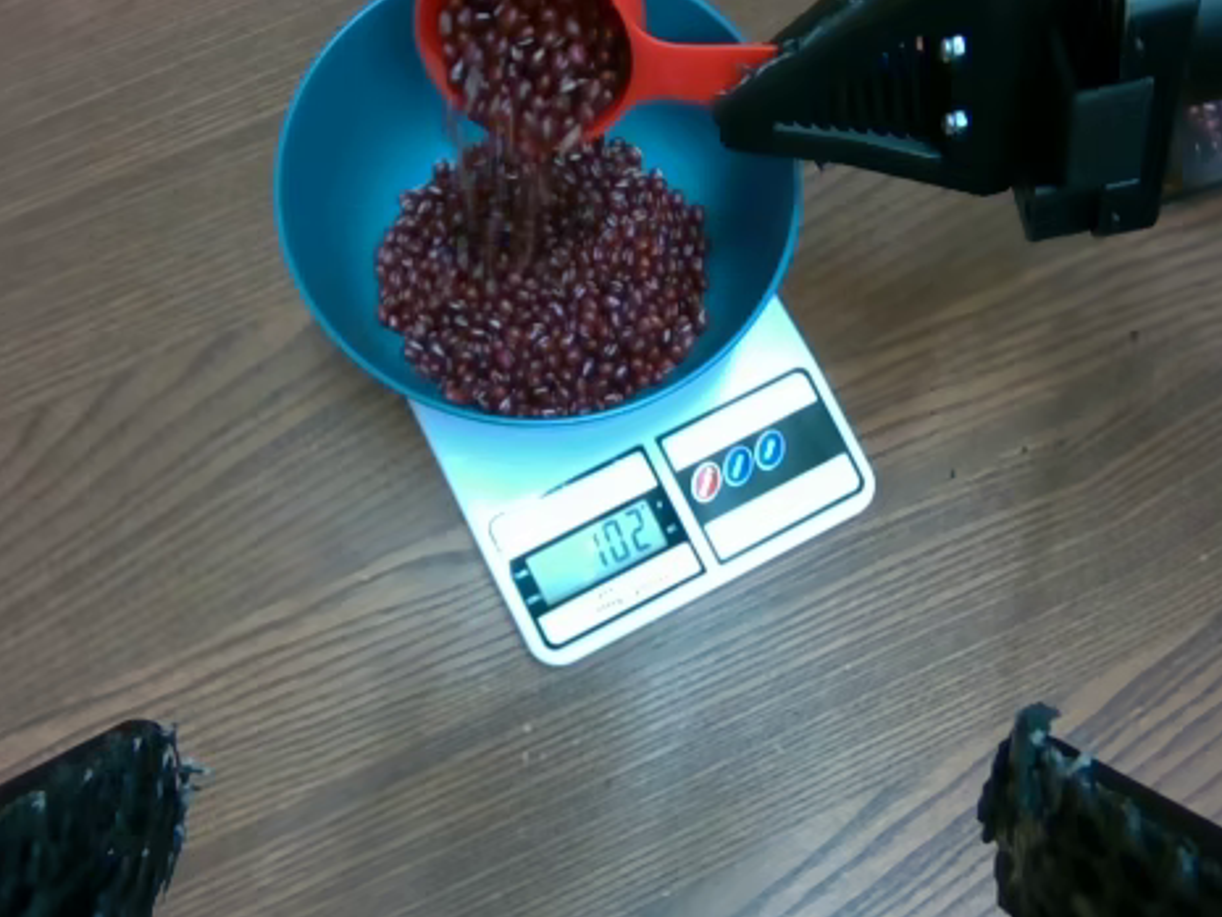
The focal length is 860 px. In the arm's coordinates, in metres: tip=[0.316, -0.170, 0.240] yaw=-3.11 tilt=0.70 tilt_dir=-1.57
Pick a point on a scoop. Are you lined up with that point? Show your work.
Scoop: at (679, 72)
Spot straight below the gripper: (575, 709)
Offset right in the image: about 0.025 m
Offset up in the image: about 0.174 m
Image right, in the arm's axes = (cos(yaw), sin(yaw)) = (cos(-3.11), sin(-3.11)) = (-1.000, -0.032)
Image up, in the arm's axes = (-sin(yaw), cos(yaw)) = (0.032, -1.000)
Move = offset right * image right + offset up * image up = 0.025 * (-1.000, -0.032) + 0.174 * (0.032, -1.000) = (-0.019, -0.175) m
Target = tip + move = (0.316, -0.170) + (-0.019, -0.175) = (0.297, -0.345) m
Length of the move = sqrt((-0.019)^2 + (-0.175)^2) = 0.176 m
Lined up (within 0.02 m)? 0.176 >= 0.02, so no
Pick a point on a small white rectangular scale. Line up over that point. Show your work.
Small white rectangular scale: at (637, 505)
Spot straight below the gripper: (575, 709)
Offset right in the image: about 0.022 m
Offset up in the image: about 0.077 m
Image right, in the arm's axes = (cos(yaw), sin(yaw)) = (cos(-3.11), sin(-3.11)) = (-1.000, -0.032)
Image up, in the arm's axes = (-sin(yaw), cos(yaw)) = (0.032, -1.000)
Move = offset right * image right + offset up * image up = 0.022 * (-1.000, -0.032) + 0.077 * (0.032, -1.000) = (-0.020, -0.078) m
Target = tip + move = (0.316, -0.170) + (-0.020, -0.078) = (0.296, -0.248) m
Length of the move = sqrt((-0.020)^2 + (-0.078)^2) = 0.081 m
Lined up before moving (within 0.02 m)? 0.081 >= 0.02, so no
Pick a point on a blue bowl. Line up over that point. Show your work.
Blue bowl: at (363, 143)
Spot straight below the gripper: (575, 709)
Offset right in the image: about -0.081 m
Offset up in the image: about 0.200 m
Image right, in the arm's axes = (cos(yaw), sin(yaw)) = (cos(-3.11), sin(-3.11)) = (-1.000, -0.032)
Image up, in the arm's axes = (-sin(yaw), cos(yaw)) = (0.032, -1.000)
Move = offset right * image right + offset up * image up = -0.081 * (-1.000, -0.032) + 0.200 * (0.032, -1.000) = (0.087, -0.197) m
Target = tip + move = (0.316, -0.170) + (0.087, -0.197) = (0.403, -0.367) m
Length of the move = sqrt(0.087^2 + (-0.197)^2) = 0.215 m
Lined up before moving (within 0.02 m)? 0.215 >= 0.02, so no
